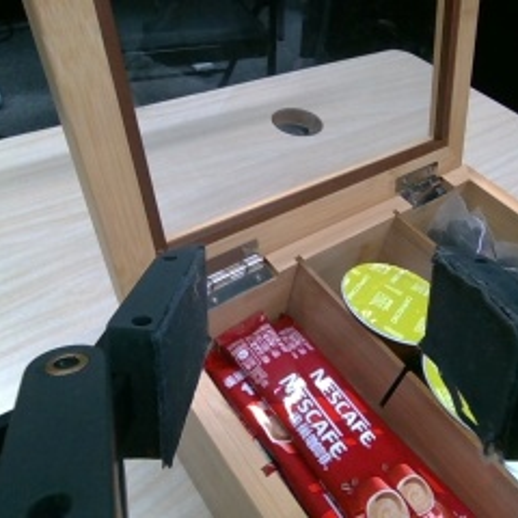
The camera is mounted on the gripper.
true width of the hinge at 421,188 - 0.8 inches
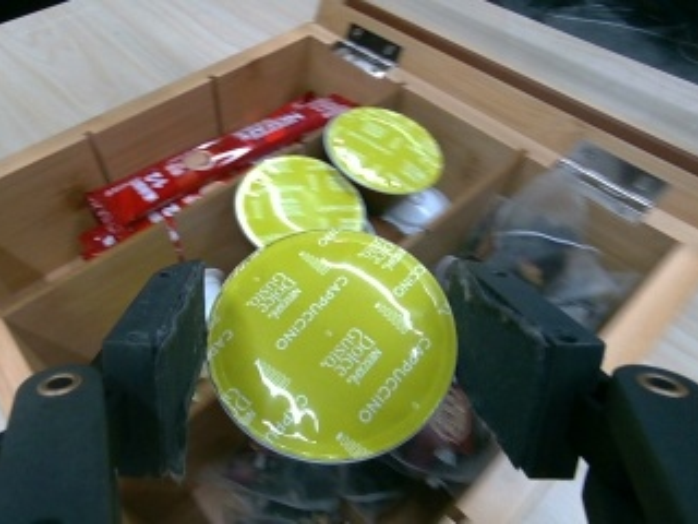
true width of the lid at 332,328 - 1.8 inches
